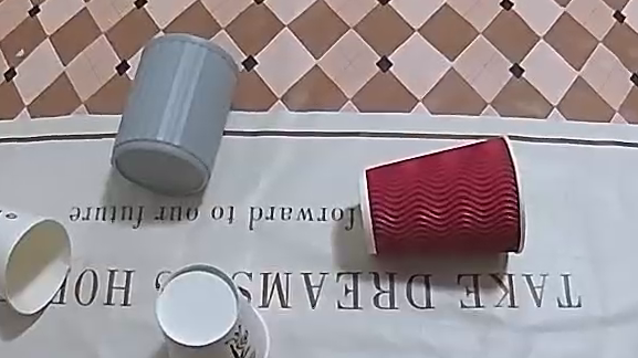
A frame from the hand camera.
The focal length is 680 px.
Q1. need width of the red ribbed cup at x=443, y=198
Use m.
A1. ~0.075m

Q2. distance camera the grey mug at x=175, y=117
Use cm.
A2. ~46.1cm

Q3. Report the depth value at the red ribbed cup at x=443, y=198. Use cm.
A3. ~46.2cm

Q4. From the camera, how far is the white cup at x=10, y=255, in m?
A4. ~0.412m

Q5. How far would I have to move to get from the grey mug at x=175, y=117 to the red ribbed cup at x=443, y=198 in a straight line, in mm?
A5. ~201mm

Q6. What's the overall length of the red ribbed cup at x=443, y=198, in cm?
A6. ~10.8cm

